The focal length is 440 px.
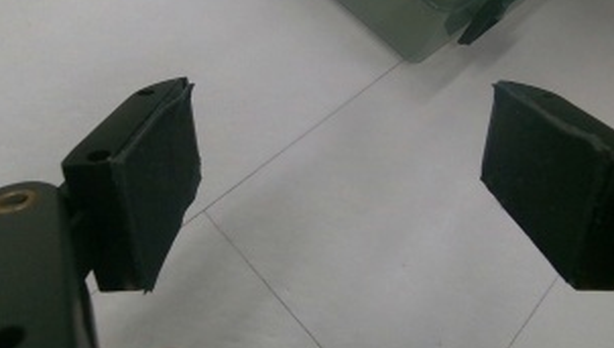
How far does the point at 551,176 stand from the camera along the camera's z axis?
0.083 meters

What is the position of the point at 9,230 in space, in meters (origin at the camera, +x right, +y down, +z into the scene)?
(-0.043, 0.008, 0.064)

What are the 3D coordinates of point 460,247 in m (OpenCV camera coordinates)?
(0.051, 0.024, 0.146)

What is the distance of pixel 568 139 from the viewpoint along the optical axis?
78 mm

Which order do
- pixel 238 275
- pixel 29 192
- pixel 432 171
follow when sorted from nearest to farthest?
pixel 29 192 → pixel 238 275 → pixel 432 171

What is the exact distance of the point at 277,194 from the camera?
14.5cm

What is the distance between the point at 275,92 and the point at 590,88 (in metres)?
0.135

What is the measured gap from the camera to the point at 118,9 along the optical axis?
168 millimetres

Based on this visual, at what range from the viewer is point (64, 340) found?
0.162 ft

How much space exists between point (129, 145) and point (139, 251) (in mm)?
19

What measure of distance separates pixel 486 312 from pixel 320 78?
0.099 metres

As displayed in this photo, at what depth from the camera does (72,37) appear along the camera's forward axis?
160 mm

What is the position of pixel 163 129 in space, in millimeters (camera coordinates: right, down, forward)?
(-28, -9, 87)

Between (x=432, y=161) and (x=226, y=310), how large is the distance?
8.6cm

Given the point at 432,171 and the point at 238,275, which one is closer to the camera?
the point at 238,275

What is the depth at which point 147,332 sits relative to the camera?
0.403ft

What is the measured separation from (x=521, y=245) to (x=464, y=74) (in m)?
0.071

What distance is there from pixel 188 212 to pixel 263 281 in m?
0.032

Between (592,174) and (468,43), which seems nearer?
(592,174)

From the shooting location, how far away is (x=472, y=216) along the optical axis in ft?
0.497

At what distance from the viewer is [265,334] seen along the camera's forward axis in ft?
0.416

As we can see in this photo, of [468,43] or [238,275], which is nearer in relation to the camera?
[238,275]

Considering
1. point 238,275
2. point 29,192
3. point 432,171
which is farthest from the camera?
point 432,171
